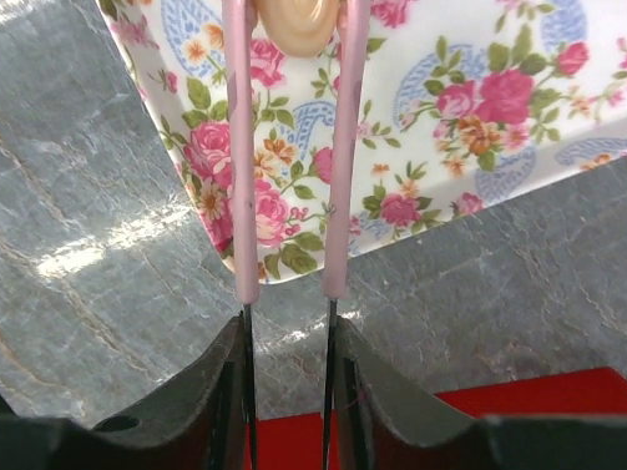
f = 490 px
1. If I'm looking through this camera, how far away is the tan round chocolate @ x=296, y=4? Use cm. Use a full sentence.
The range from the camera to the tan round chocolate @ x=296, y=4 is 13.0 cm.
2. At what distance from the camera does the tray @ x=500, y=97 appear? Use cm. Tell me briefly.
From the lens, the tray @ x=500, y=97 is about 20.9 cm away.
3. Which is the more distant of pixel x=327, y=188 and pixel x=172, y=56? Use a full sentence.
Ranking pixel x=327, y=188 and pixel x=172, y=56 by depth, the farther comes out as pixel x=327, y=188.
4. please estimate depth for pixel x=282, y=23
Use cm. Tell me briefly.
From the lens, pixel x=282, y=23 is about 13.3 cm away.
5. What's the distance from my viewpoint to pixel x=213, y=403? Use cm. Tell me briefly.
The photo places pixel x=213, y=403 at a depth of 8.3 cm.
6. How much distance separates the camera from pixel x=540, y=284? Use cm. Tell me briefly.
Pixel x=540, y=284 appears at a camera distance of 25.2 cm.
7. Which of pixel x=233, y=326 or pixel x=545, y=4 is the shorter distance from the camera? Use a full sentence.
Comparing pixel x=233, y=326 and pixel x=545, y=4, the smaller distance from the camera belongs to pixel x=233, y=326.
8. How far is the tray @ x=500, y=97 to the tan round chocolate @ x=296, y=4? Use cm. Use a full sentence.
The tray @ x=500, y=97 and the tan round chocolate @ x=296, y=4 are 11.4 cm apart.
